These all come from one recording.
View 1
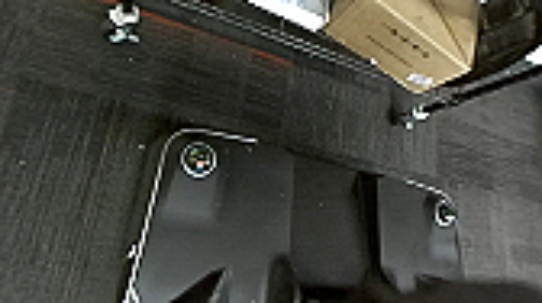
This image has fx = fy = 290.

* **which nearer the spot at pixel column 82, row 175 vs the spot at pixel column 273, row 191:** The spot at pixel column 273, row 191.
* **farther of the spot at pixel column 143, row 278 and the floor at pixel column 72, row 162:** The floor at pixel column 72, row 162.
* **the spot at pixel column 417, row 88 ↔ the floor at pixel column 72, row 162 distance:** 835 mm.
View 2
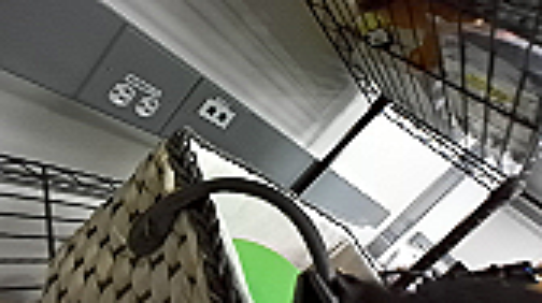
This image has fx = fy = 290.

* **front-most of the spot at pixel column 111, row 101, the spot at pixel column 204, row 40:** The spot at pixel column 111, row 101.
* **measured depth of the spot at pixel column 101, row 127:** 468 mm.
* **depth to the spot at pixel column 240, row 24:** 488 mm.
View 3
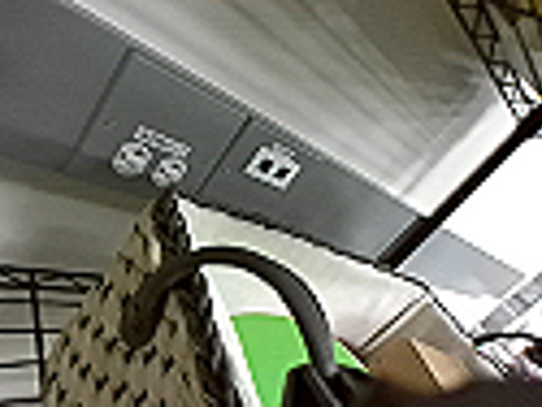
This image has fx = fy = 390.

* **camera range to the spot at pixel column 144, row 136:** 335 mm.
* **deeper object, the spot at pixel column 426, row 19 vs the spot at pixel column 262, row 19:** The spot at pixel column 426, row 19.
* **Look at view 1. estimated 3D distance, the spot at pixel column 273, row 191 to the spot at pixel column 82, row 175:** 437 mm.
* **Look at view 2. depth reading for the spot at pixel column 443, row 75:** 371 mm.
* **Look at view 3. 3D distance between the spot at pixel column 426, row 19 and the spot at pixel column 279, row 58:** 202 mm.
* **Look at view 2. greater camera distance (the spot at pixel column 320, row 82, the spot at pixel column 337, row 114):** The spot at pixel column 337, row 114.
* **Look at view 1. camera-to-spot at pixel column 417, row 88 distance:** 734 mm.
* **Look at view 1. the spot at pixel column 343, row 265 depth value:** 534 mm.
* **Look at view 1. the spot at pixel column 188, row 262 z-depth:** 410 mm.
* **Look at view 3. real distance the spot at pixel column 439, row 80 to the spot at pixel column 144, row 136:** 426 mm.
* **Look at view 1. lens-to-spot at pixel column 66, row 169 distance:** 621 mm.
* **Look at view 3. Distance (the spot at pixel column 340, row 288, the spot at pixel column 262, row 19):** 278 mm.
